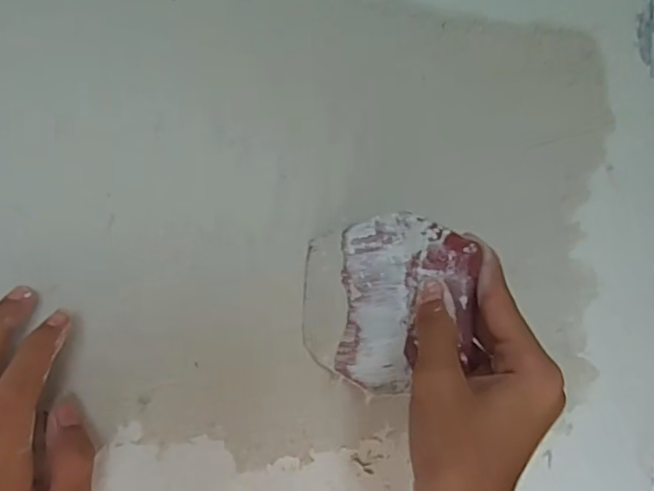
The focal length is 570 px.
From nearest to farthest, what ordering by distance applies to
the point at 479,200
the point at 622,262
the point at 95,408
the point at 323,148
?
the point at 95,408 < the point at 323,148 < the point at 479,200 < the point at 622,262

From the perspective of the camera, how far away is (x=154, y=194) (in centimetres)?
30.1

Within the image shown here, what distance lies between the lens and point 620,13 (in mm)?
392

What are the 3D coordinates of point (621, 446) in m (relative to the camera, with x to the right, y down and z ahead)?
(0.215, 0.147, 0.413)

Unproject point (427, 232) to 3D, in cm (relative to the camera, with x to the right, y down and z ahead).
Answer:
(5.4, -0.7, 30.6)

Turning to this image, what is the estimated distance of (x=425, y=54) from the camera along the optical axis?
34.9 centimetres

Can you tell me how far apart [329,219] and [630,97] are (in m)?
0.244

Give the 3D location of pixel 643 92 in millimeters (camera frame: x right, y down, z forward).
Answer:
(226, -109, 405)

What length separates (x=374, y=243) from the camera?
31.5 centimetres

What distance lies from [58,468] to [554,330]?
307 millimetres

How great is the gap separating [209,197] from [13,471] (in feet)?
0.518

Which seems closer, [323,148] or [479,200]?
[323,148]

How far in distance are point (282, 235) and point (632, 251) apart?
0.853 feet

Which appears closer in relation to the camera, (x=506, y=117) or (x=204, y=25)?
(x=204, y=25)

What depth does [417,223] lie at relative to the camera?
1.008 feet

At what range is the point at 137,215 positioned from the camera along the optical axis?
298 millimetres

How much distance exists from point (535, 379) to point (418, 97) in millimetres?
181

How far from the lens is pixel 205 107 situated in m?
0.306

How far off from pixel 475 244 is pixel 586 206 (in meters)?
0.146

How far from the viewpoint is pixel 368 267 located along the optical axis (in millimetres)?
317

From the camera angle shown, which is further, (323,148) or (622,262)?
(622,262)

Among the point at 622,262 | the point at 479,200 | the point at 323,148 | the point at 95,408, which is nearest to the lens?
the point at 95,408

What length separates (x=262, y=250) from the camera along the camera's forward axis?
1.058ft
